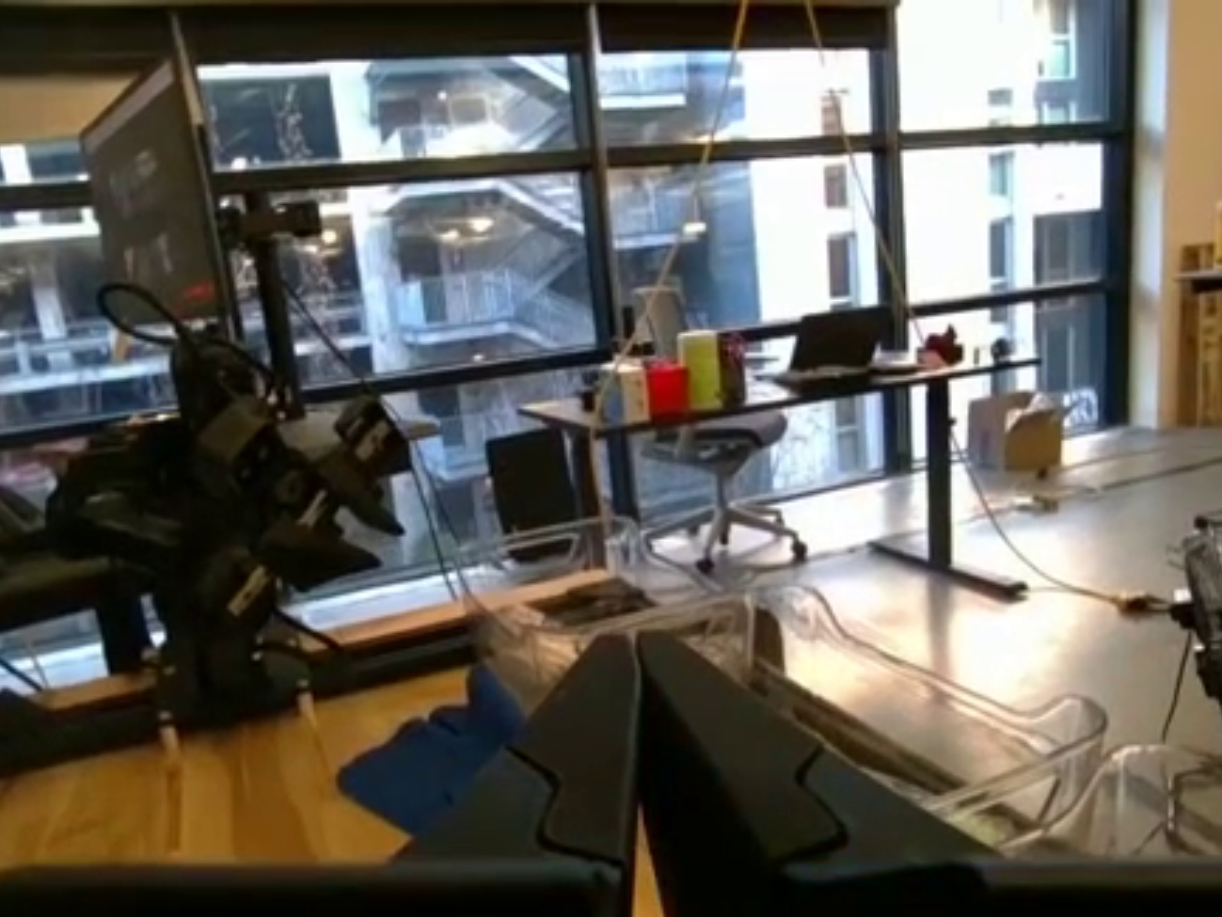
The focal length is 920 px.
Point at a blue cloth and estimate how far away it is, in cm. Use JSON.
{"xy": [407, 777], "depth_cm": 62.2}
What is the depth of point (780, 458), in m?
4.37
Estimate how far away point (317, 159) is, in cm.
354.9
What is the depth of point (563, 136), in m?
3.87
